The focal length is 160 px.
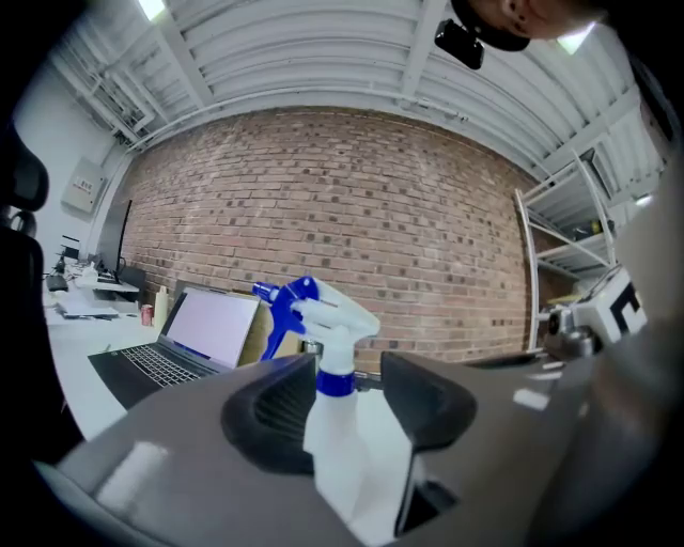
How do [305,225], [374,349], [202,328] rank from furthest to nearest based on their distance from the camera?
[305,225] > [374,349] > [202,328]

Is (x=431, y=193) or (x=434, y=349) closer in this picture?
(x=434, y=349)

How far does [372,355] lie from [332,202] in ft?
2.479

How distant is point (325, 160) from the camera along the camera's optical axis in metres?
0.817

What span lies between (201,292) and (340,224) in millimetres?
641

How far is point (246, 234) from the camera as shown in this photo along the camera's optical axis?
28.70 inches

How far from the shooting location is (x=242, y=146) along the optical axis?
0.823 meters

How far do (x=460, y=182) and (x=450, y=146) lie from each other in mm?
370

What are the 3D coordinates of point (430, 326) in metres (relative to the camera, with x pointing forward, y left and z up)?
(0.702, -0.416, -0.255)

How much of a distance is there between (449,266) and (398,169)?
24.85 inches

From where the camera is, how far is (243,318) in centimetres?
42.0

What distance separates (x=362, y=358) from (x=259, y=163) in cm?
120.8

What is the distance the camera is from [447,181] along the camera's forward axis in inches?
33.28

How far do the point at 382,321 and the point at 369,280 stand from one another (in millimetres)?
191

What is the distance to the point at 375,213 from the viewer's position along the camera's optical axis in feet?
2.550

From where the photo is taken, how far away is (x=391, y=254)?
74.7cm

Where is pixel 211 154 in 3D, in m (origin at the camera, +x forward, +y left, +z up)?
(0.813, 0.967, 0.872)

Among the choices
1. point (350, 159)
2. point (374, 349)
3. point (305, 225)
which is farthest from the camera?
point (350, 159)

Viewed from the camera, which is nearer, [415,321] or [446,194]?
[415,321]

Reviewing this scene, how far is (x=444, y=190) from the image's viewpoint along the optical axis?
830 mm

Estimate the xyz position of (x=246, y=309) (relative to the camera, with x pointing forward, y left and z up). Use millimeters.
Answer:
(439, 294, -108)

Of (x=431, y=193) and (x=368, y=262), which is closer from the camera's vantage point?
(x=368, y=262)

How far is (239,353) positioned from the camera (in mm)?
365
